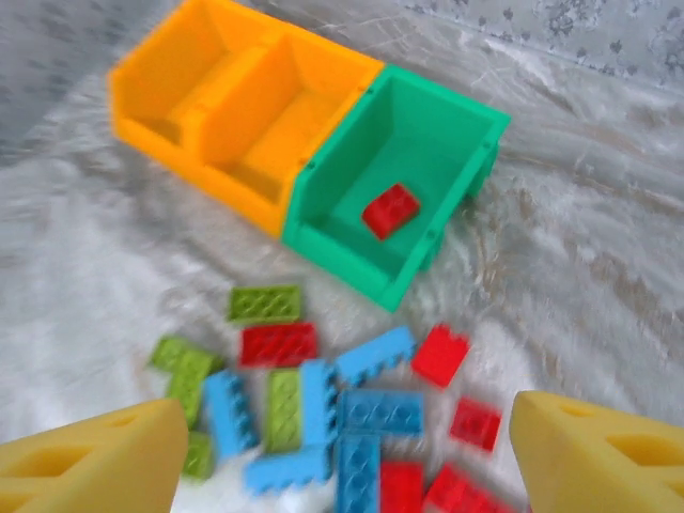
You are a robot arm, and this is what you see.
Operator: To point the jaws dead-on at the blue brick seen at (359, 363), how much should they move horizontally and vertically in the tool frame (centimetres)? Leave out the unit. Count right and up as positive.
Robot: (1.2, -14.2)
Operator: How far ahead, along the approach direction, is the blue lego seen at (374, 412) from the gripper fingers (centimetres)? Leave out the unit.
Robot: 17.0
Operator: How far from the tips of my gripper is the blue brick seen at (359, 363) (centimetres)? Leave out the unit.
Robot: 23.8
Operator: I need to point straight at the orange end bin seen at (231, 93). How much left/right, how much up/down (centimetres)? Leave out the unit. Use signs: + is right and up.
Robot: (-10.4, 4.5)
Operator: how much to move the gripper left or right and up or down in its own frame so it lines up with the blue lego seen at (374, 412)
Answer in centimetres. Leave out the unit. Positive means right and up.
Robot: (2.4, -17.3)
